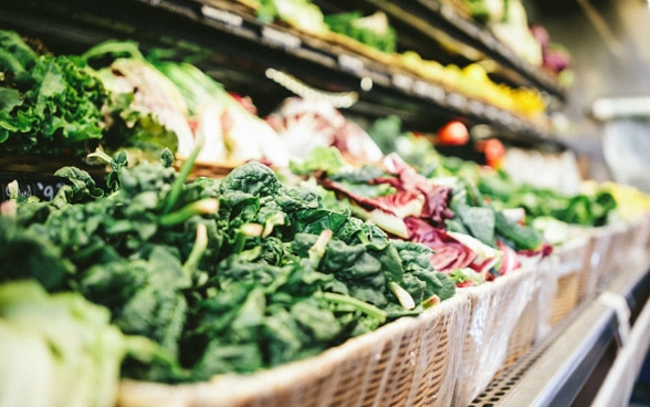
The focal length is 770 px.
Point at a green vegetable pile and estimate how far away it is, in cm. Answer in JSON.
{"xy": [365, 29], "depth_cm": 158.7}
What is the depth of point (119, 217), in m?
0.679
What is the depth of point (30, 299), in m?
0.593
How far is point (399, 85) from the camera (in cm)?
158.4
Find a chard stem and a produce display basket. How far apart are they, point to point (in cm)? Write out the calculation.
Chard stem: pixel (180, 179), depth ~ 68.1 cm
Produce display basket: pixel (568, 275), depth ~ 132.7 cm
Gap in the image plane ~ 56.8 cm
Depth gap = 132.7 - 68.1 = 64.6 cm
Total distance = sqrt(gap in the image plane**2 + depth gap**2) = sqrt(56.8**2 + 64.6**2) = 86.0 cm
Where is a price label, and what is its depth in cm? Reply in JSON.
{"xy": [222, 16], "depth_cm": 113.8}
